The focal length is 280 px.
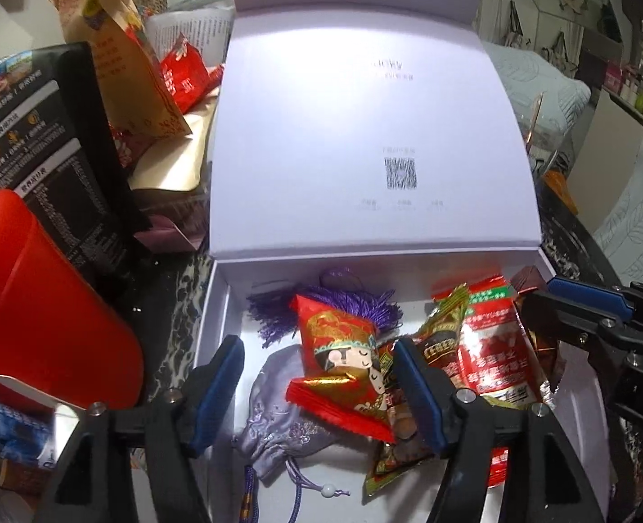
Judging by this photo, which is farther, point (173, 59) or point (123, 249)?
point (173, 59)

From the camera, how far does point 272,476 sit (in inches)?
4.58

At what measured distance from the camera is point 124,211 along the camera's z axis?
0.18 m

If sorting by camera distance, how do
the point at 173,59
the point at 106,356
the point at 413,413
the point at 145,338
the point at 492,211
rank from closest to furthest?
the point at 413,413 → the point at 106,356 → the point at 492,211 → the point at 145,338 → the point at 173,59

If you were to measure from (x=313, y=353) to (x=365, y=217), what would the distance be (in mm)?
77

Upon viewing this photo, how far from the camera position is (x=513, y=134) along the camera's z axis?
155mm

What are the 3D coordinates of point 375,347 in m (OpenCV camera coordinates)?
(0.024, 0.039, 0.118)

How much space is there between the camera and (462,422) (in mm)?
63

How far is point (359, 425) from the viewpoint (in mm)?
97

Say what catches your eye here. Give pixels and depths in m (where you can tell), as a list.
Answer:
- red canister (37, 305)
- white gift box (215, 324): 0.137 m
- grey satin pouch (273, 418): 0.112 m
- red cartoon-printed snack packet (335, 345): 0.112 m
- purple tassel (339, 300)
- black snack bag (48, 144)

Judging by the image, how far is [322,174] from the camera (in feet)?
0.49

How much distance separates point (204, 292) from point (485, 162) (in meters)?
0.23

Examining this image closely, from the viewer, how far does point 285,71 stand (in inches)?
6.02

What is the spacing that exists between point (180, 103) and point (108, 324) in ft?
0.69

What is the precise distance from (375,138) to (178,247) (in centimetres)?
17.8

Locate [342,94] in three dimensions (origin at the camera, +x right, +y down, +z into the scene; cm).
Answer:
(1.4, -10.6, 15.2)

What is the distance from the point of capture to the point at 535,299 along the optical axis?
0.10 m

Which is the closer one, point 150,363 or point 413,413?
point 413,413
